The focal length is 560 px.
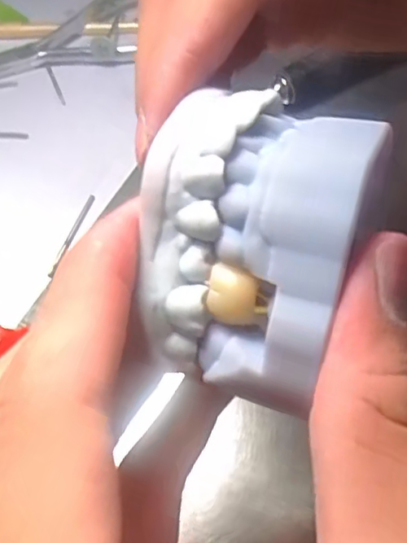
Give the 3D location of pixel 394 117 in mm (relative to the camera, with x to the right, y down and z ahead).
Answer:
(98, -79, 284)

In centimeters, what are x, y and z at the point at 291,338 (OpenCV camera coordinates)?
(1.5, 1.1, 9.5)

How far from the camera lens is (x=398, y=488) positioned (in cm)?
8.3

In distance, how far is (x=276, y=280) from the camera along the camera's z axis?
0.098m

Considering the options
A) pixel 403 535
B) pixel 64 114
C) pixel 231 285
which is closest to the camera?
pixel 403 535

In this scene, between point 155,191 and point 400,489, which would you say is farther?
point 155,191

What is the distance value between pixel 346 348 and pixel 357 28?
0.134m

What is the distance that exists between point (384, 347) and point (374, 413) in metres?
0.011

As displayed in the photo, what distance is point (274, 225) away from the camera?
0.097 metres

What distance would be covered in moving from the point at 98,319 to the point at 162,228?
0.024 meters

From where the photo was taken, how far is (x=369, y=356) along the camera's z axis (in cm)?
9.0

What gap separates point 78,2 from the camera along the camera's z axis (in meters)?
0.339

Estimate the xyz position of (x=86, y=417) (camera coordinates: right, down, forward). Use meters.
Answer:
(-0.017, 0.021, 0.083)

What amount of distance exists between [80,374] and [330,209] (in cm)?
4.8

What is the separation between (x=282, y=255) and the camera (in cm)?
9.7

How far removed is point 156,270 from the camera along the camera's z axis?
0.109 m

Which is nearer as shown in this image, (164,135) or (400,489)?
(400,489)

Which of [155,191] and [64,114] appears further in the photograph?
[64,114]

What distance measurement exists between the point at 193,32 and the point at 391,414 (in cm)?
8.1

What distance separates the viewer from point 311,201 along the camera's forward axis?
9.5 cm

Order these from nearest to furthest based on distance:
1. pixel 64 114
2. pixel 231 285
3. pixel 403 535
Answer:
pixel 403 535, pixel 231 285, pixel 64 114

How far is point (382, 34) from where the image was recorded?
18.5 cm
